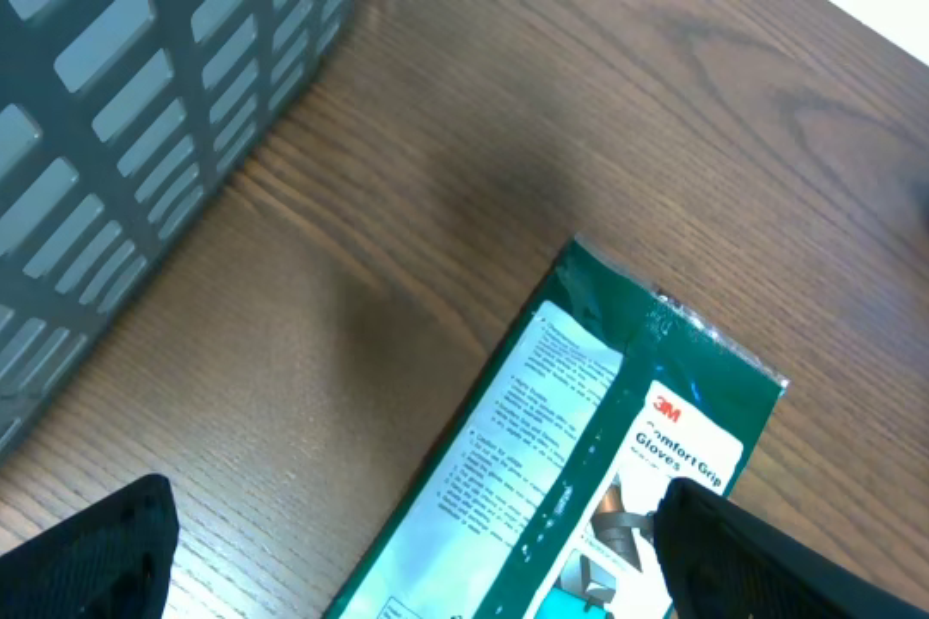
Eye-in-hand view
To center on the green glove pack, the arm must translate right.
The camera is separated from the green glove pack by 11.0 inches.
